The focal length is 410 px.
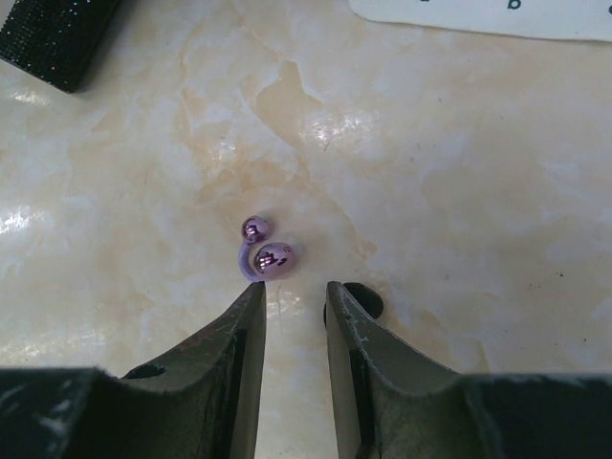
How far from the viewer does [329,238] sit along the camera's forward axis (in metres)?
0.182

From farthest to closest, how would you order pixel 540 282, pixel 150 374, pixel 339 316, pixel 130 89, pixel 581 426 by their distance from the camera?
pixel 130 89
pixel 540 282
pixel 339 316
pixel 150 374
pixel 581 426

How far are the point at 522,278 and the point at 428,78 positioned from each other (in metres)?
0.093

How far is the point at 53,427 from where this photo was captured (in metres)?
0.031

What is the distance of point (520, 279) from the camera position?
16.0cm

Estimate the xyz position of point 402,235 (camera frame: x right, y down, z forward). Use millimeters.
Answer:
(40, 3, 174)

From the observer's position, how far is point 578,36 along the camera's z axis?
0.545 feet

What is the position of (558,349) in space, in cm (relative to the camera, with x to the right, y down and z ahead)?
(9.5, 4.5, 15.3)

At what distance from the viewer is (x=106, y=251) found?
0.694 feet

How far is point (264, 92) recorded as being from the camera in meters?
0.201

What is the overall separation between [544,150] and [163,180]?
17.3cm

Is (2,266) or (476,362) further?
(2,266)

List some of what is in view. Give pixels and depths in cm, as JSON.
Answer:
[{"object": "purple bud", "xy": [271, 258], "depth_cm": 17.2}, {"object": "board", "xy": [571, 24], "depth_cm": 16.7}]

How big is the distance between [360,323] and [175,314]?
4.83 inches

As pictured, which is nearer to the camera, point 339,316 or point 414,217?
point 339,316

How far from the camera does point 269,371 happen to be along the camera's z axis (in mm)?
181

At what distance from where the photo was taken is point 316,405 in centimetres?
17.3

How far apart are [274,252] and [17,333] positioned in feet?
0.510
